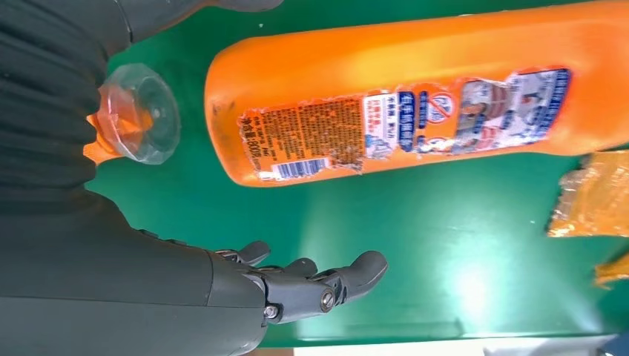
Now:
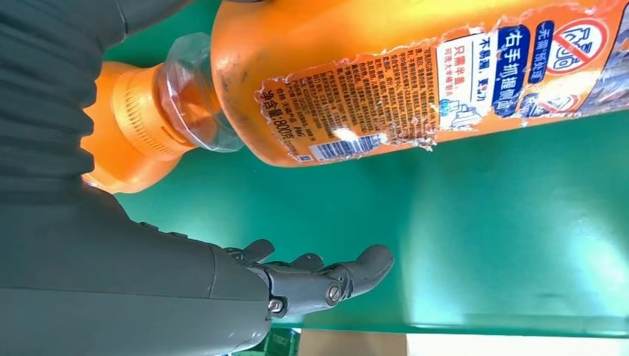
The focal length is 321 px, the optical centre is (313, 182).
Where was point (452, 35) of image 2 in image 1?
[371, 92]
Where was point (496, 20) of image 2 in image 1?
[396, 86]
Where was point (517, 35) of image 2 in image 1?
[409, 97]
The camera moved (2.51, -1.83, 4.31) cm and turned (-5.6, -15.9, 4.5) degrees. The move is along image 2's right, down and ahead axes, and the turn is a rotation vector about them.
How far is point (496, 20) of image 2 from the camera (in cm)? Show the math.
Match in image 1: (396, 86)
Lens distortion: small
Without the rotation = (396, 86) rotated by (5.6, 15.9, -4.5) degrees = (496, 25)
Disparity in y = 25 - 20 = 5 px, too small to triangulate
Estimated depth ~ 9.8 cm
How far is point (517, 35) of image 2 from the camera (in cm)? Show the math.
Match in image 1: (409, 97)
Lens distortion: small
Without the rotation = (409, 97) rotated by (5.6, 15.9, -4.5) degrees = (514, 35)
Disparity in x = 514 - 517 = -3 px, too small to triangulate
Estimated depth ~ 10.0 cm
